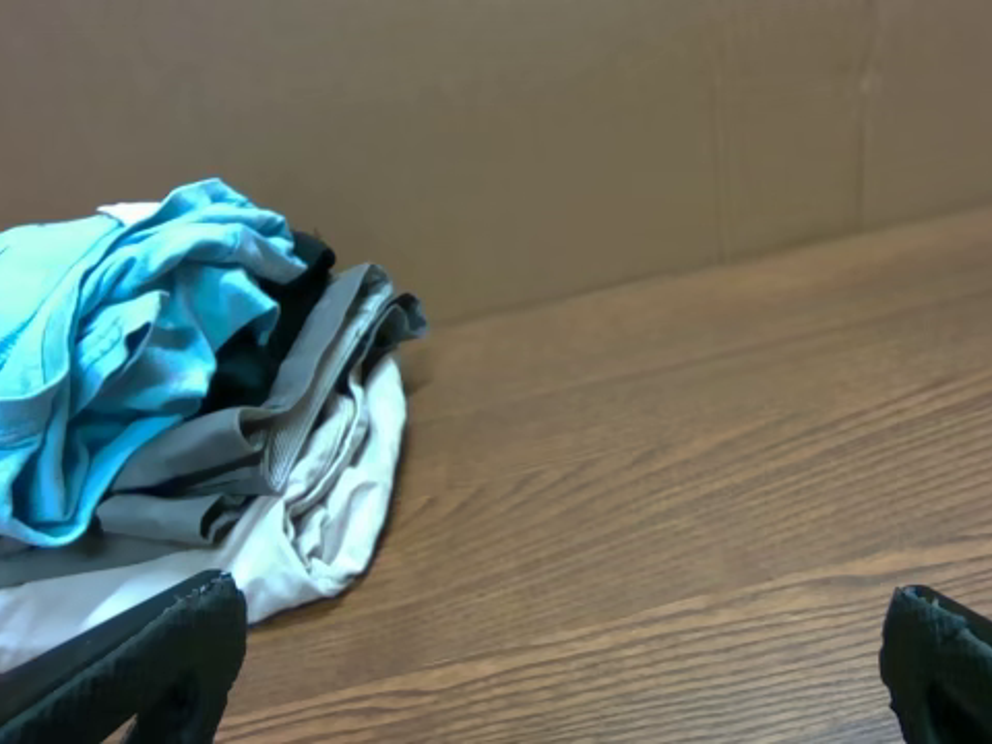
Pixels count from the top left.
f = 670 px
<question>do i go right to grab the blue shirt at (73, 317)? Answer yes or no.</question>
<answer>No.</answer>
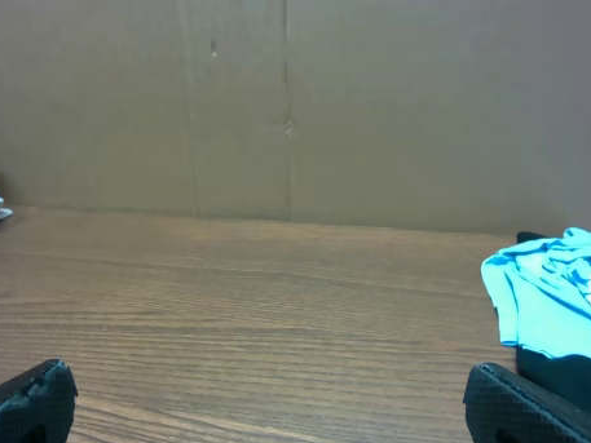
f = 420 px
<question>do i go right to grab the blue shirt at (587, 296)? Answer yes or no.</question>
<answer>Yes.</answer>
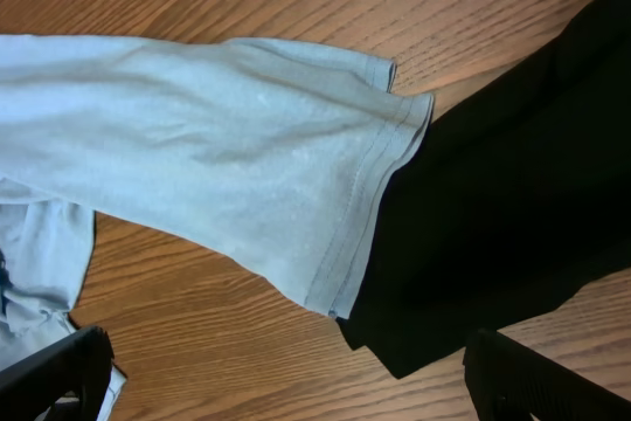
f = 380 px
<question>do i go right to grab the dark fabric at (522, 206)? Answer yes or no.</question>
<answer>Yes.</answer>
